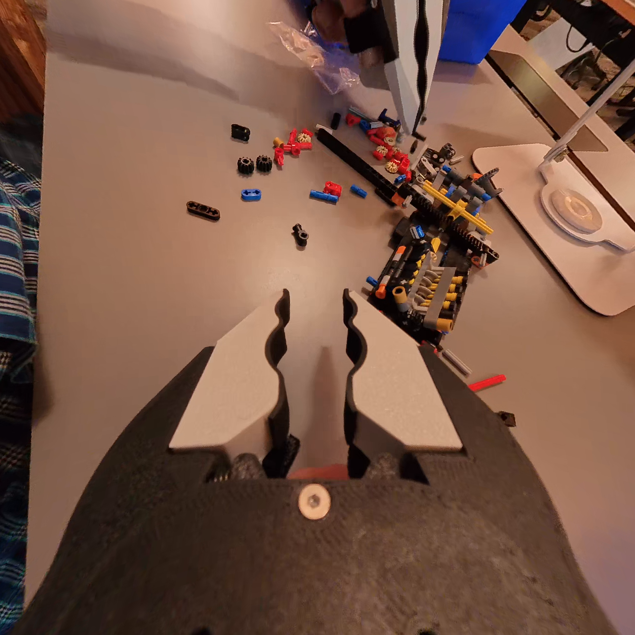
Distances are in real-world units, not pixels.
The segment joining the point at (509, 594) and the point at (399, 519) has a length of 1.7 cm.
The real-world distance between the point at (478, 282) and the point at (303, 366) is approximately 17.3 cm.
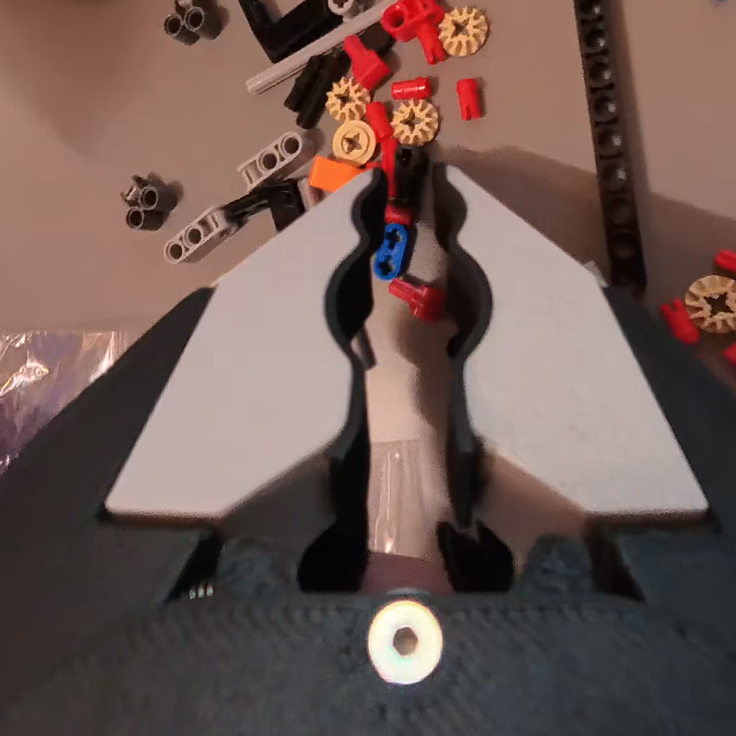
The segment joining the point at (535, 389) and the point at (369, 665) has a length of 3.8 cm.
The real-world distance between the point at (409, 276) and the point at (493, 373) is approximately 7.8 cm.
